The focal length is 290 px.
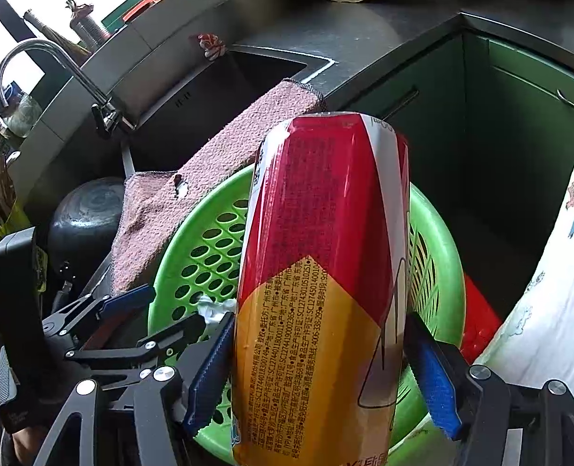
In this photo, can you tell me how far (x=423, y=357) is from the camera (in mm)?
83

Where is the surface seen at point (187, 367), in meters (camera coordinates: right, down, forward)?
(-0.031, 0.041, 0.078)

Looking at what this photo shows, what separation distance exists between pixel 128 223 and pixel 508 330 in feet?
1.507

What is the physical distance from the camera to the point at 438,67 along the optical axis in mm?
416

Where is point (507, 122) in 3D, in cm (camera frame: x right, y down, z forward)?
(46.7, -24.9, 45.7)

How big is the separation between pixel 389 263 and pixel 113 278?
1.279ft

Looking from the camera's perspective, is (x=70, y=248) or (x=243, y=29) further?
(x=243, y=29)

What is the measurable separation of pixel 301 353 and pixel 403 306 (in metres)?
0.040

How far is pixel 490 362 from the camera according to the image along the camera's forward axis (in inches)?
5.46

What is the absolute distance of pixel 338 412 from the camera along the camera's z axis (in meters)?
0.073

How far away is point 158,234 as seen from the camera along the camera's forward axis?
0.346 m

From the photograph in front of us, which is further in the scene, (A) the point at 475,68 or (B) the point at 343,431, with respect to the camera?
(A) the point at 475,68

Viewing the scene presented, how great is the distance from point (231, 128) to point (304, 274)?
0.349 meters

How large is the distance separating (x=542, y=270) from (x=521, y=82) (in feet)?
1.455

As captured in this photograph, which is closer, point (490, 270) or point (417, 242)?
point (417, 242)

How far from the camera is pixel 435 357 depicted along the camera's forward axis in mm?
76

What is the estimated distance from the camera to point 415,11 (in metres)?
0.396

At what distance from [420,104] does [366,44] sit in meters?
0.154

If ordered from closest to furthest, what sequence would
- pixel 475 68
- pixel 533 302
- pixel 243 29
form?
pixel 533 302 < pixel 475 68 < pixel 243 29

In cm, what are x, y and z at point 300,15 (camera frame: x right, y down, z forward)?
(1.5, -53.5, 56.5)

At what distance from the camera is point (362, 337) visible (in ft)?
0.262

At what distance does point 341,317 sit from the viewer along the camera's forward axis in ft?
0.264

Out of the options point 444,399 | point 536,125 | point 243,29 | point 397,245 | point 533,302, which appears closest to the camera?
point 444,399
